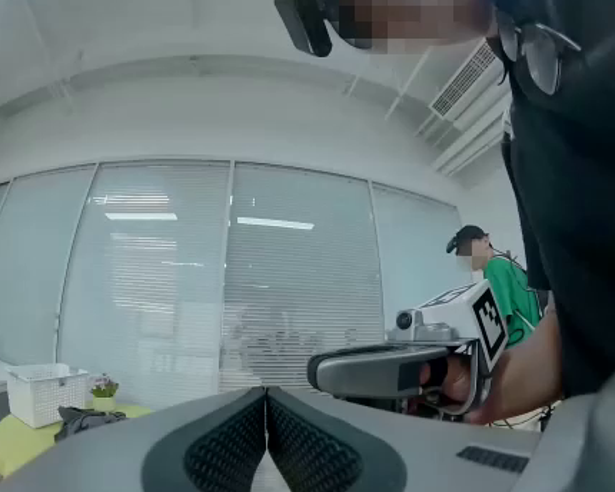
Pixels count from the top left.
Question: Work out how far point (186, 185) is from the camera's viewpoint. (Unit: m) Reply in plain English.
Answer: The estimated depth of point (186, 185) from the camera is 1.376 m.

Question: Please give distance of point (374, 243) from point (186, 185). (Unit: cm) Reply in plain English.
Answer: Point (374, 243) and point (186, 185) sit about 143.3 cm from each other.

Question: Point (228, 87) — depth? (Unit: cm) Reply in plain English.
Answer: Point (228, 87) sits 186.1 cm from the camera.

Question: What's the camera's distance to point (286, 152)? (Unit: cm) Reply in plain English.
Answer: Point (286, 152) is at a depth of 172.4 cm.

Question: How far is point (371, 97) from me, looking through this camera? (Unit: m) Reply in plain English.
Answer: The estimated depth of point (371, 97) from the camera is 2.251 m.

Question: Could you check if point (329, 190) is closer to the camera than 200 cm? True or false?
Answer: true

